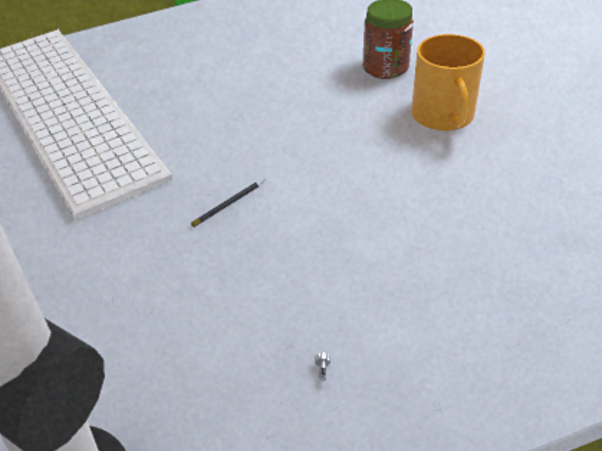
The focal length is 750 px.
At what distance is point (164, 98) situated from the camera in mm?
1043

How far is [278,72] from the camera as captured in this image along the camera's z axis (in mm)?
1082

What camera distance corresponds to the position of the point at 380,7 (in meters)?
1.016

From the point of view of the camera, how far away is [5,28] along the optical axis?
2.446 m

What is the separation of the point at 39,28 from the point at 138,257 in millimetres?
1898

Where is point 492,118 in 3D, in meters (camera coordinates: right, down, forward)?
(0.240, -0.138, 0.993)

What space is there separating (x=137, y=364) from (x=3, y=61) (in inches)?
24.26

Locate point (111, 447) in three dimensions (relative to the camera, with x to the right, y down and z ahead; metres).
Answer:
(-0.160, 0.187, 0.625)

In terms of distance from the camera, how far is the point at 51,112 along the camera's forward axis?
997mm

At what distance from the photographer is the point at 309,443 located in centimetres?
67.0

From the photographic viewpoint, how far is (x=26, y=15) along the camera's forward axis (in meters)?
2.506

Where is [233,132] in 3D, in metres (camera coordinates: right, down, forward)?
(-0.089, -0.123, 0.983)

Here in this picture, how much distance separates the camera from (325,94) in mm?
1041

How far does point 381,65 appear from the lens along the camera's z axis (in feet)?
3.415
